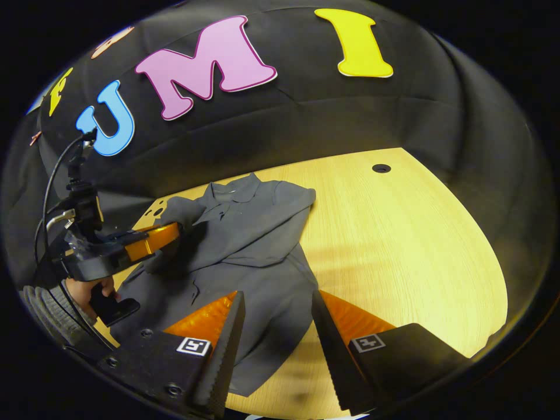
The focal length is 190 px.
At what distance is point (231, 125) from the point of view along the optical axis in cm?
49.2

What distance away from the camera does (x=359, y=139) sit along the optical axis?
0.530 meters

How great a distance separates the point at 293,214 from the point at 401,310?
10.79 inches

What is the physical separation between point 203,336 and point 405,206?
0.411 metres

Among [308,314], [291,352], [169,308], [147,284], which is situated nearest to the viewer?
[291,352]

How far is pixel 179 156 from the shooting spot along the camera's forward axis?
1.903ft

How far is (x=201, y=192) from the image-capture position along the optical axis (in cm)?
68.0

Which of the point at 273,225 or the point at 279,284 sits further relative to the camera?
the point at 273,225

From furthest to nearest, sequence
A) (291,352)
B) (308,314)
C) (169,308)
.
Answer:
(169,308), (308,314), (291,352)

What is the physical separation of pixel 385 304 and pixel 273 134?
0.552m

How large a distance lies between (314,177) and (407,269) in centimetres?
38.0

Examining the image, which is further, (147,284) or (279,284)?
(147,284)

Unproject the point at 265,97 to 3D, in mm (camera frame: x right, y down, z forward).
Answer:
(-34, -344, 416)

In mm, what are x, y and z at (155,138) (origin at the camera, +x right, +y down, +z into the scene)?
(-424, -285, 495)

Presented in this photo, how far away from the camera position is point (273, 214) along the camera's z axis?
38.1 cm

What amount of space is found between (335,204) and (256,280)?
25.2 cm

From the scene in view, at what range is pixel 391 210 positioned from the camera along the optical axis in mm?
339

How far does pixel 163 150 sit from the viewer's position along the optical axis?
1.786ft

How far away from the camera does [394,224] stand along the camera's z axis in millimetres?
309

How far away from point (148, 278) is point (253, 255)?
31.1 centimetres

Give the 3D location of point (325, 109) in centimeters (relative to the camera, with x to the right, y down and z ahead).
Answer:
(13.2, -32.2, 44.7)

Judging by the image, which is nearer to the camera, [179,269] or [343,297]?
[343,297]

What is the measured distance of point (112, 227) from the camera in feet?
2.423
